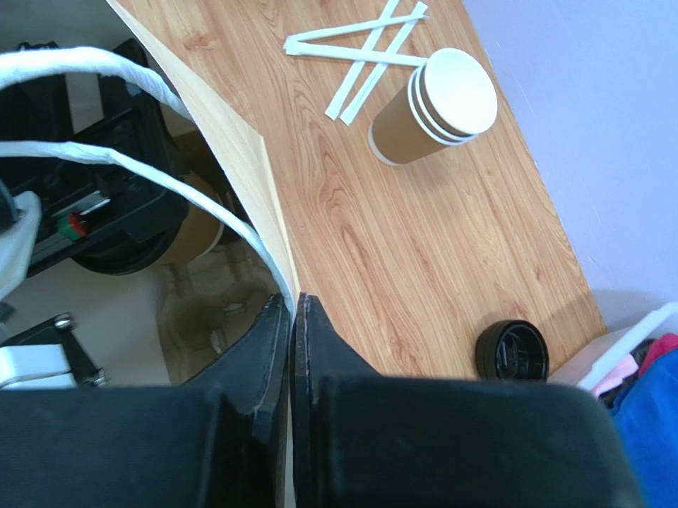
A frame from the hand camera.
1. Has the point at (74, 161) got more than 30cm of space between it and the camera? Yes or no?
No.
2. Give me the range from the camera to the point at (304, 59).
50.7cm.
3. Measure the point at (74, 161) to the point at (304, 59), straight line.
42.0cm.
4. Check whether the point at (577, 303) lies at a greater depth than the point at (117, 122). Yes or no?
Yes.
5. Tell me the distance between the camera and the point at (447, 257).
55.4cm.
